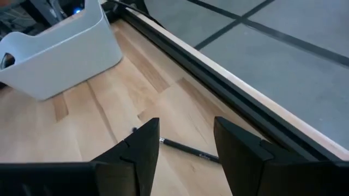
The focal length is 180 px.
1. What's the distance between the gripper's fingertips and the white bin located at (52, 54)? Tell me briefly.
Something like 0.262 meters.
